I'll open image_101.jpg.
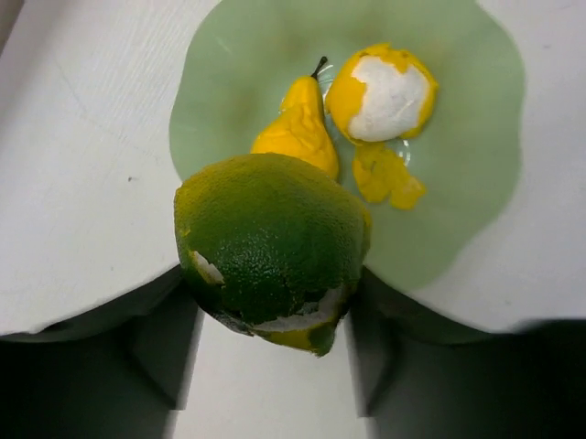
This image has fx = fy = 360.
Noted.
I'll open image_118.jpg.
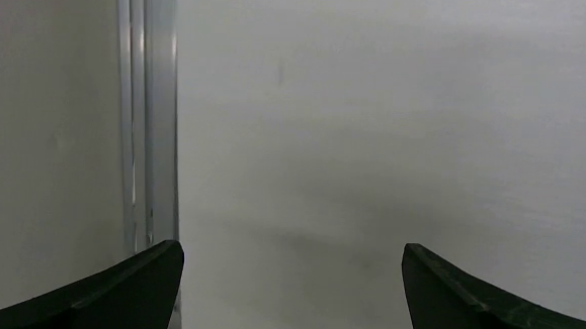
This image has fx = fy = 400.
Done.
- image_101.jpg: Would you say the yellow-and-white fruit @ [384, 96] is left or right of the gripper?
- Right for the yellow-and-white fruit @ [384, 96].
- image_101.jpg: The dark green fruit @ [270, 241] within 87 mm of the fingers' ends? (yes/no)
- Yes.
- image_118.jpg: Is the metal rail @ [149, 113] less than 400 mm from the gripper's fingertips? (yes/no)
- Yes.
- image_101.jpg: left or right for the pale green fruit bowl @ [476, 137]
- Right, as far as I can tell.
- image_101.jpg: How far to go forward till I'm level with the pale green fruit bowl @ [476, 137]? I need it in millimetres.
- About 106 mm along the axis.
